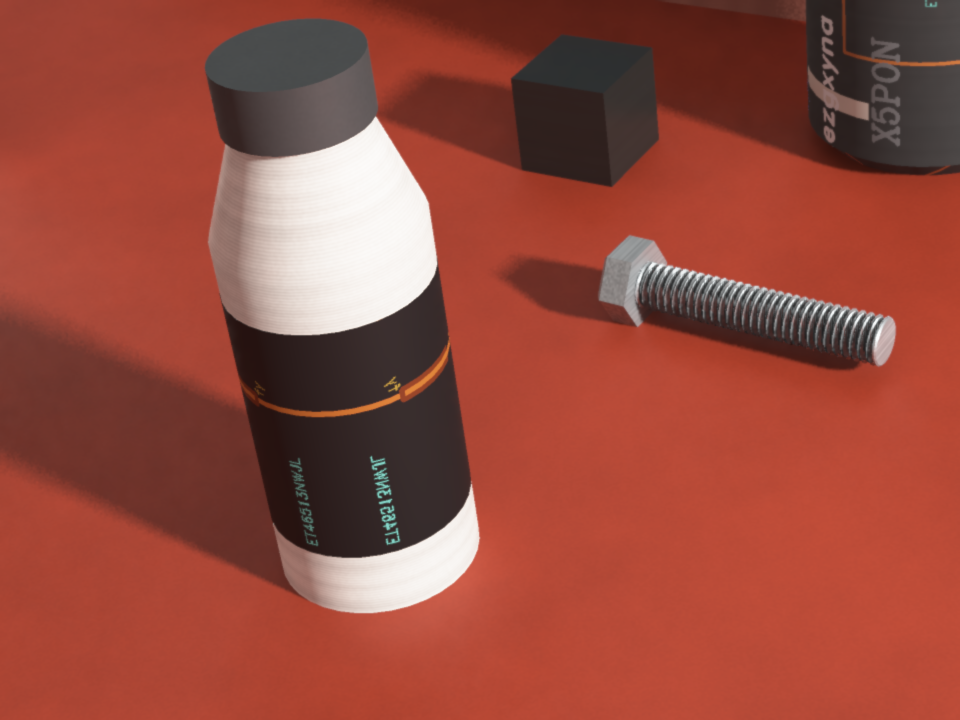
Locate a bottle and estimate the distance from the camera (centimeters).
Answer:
(337, 322), 36.1 centimeters

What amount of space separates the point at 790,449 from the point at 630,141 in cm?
13.9

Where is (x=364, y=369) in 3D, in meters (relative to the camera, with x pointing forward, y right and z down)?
(0.368, -0.022, 0.002)

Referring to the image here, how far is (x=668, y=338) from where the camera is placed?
1.546 feet

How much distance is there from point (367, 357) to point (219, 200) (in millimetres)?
40

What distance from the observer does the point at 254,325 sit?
36.6 centimetres

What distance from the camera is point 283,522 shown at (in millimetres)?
397

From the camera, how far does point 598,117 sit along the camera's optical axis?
20.65 inches

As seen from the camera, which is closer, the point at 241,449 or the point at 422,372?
the point at 422,372

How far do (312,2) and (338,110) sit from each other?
32.9cm

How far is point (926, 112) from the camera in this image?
50.3 centimetres

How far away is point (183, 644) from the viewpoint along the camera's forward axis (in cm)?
40.0

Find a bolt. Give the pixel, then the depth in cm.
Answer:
[736, 306], 45.6 cm

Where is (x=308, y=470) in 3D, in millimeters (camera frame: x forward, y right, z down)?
(382, -34, 22)

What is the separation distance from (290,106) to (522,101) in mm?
200

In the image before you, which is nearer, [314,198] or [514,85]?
[314,198]

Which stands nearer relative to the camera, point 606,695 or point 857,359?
point 606,695

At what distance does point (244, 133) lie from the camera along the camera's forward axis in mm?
348

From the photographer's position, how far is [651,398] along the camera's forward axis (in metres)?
0.452
